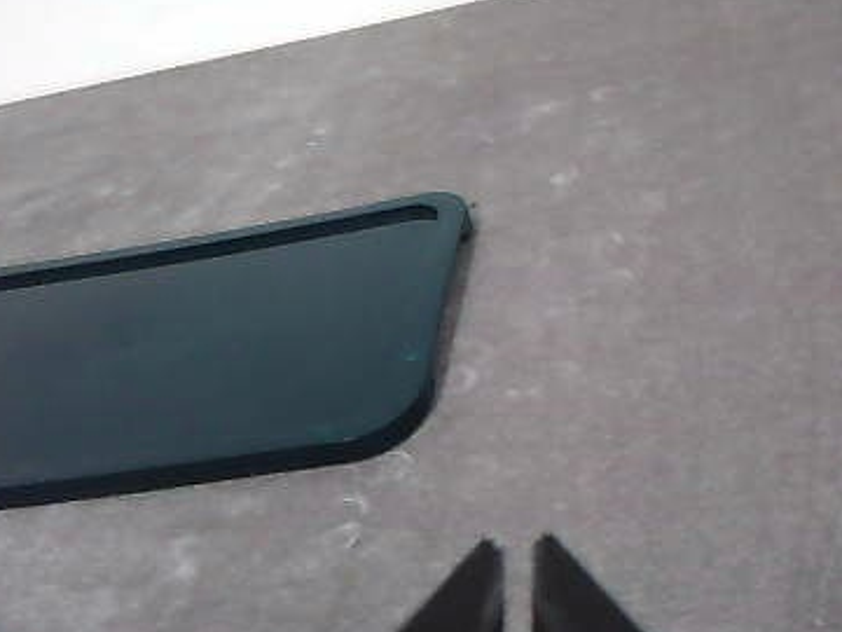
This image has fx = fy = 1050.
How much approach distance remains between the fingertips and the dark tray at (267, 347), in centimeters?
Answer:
25.8
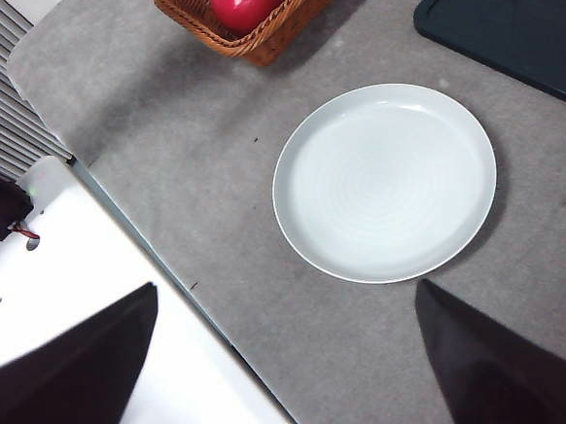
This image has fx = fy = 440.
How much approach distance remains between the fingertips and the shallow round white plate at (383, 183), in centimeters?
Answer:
25.2
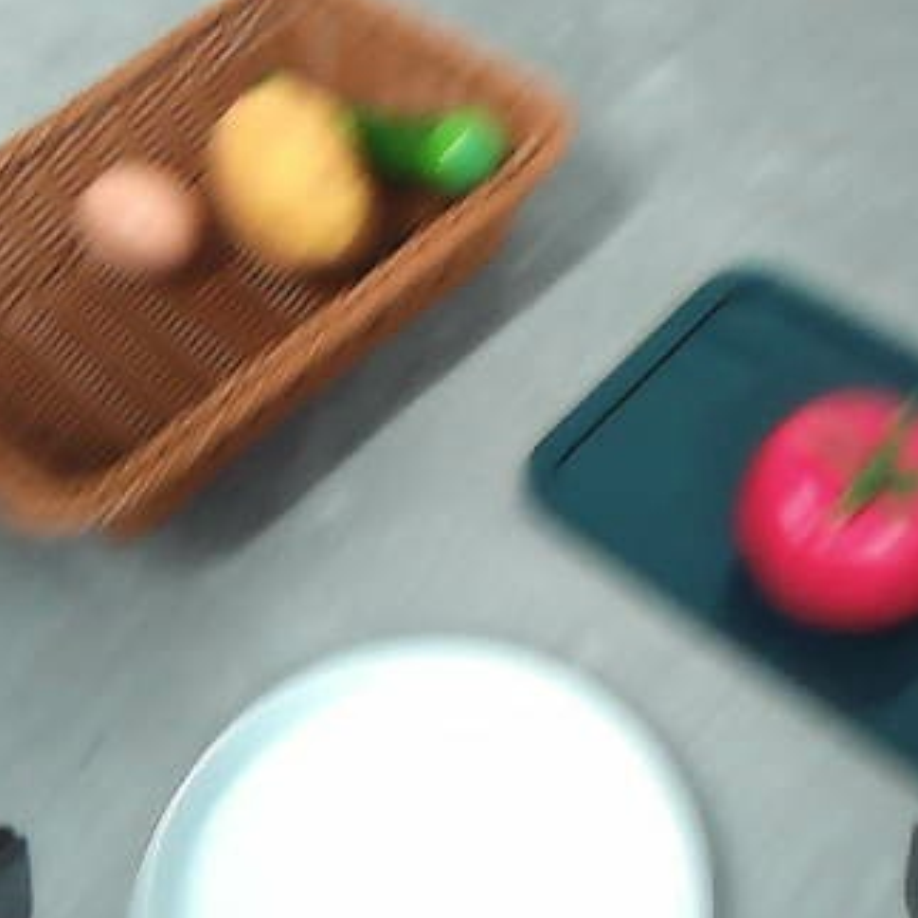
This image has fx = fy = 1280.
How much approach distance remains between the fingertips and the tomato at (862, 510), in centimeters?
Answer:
29.6
